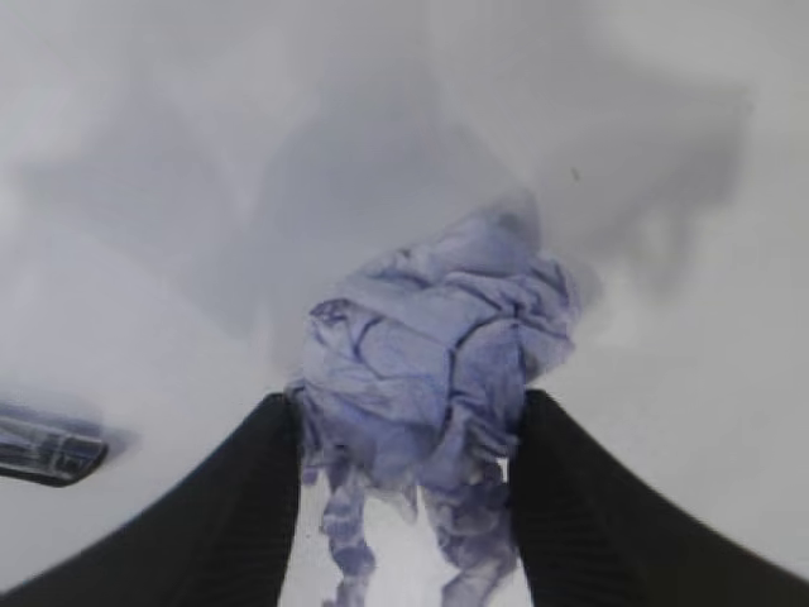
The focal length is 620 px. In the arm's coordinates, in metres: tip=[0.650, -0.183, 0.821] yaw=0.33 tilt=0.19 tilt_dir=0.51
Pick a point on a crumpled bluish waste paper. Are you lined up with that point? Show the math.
Crumpled bluish waste paper: pixel (430, 361)
Where the gripper would land: (400, 409)
Error right in the picture ≈ 0.003 m
Error up in the picture ≈ 0.016 m
Picture right, in the arm's axes = (cos(yaw), sin(yaw)) = (cos(0.33), sin(0.33)) = (0.946, 0.324)
Picture up, in the arm's axes = (-sin(yaw), cos(yaw)) = (-0.324, 0.946)
Move = error right * picture right + error up * picture up = 0.003 * (0.946, 0.324) + 0.016 * (-0.324, 0.946) = (-0.002, 0.016) m
New position = tip + move = (0.650, -0.183) + (-0.002, 0.016) = (0.648, -0.167) m
Length of the move = sqrt((-0.002)^2 + 0.016^2) = 0.016 m
Lined up (within 0.02 m)? 0.016 < 0.02, so yes
